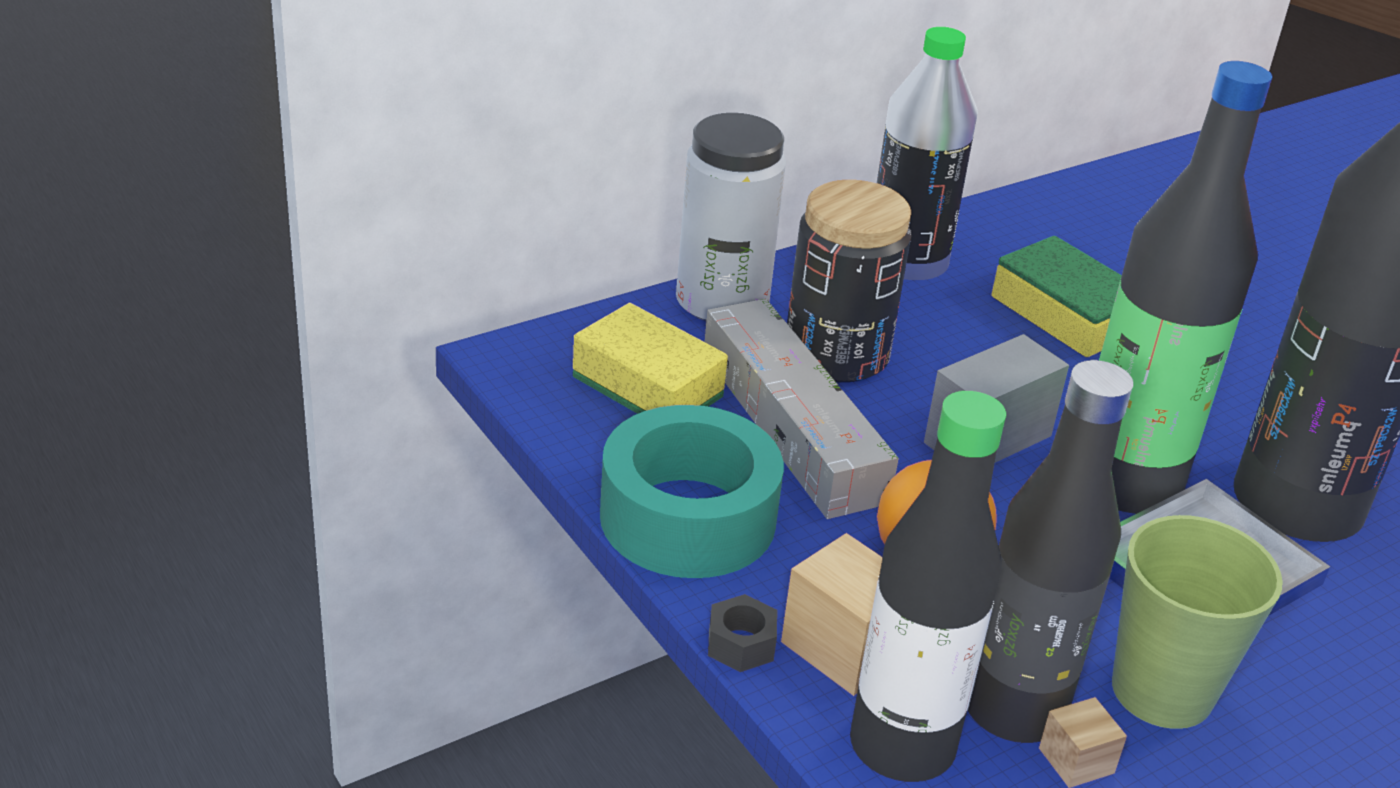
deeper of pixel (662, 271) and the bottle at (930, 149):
pixel (662, 271)
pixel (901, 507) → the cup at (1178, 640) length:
0.19m
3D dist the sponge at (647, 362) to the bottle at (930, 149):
0.29m
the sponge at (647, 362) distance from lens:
1.15m
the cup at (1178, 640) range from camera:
0.91m
